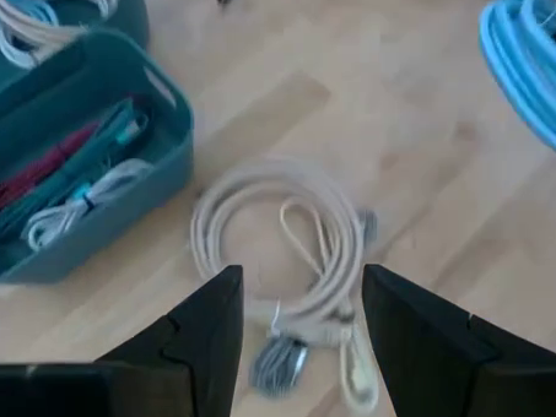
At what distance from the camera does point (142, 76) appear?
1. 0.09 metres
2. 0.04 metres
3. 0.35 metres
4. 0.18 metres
3
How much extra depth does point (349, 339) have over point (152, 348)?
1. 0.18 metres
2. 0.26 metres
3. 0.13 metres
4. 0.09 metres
2
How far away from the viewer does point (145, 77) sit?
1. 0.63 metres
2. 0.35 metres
2
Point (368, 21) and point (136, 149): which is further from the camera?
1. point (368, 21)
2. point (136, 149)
1
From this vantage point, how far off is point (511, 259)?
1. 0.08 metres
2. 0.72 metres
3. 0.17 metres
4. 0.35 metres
4
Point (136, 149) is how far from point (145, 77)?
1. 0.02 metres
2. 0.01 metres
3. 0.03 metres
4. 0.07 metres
4
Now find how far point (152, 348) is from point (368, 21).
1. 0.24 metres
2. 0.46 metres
2
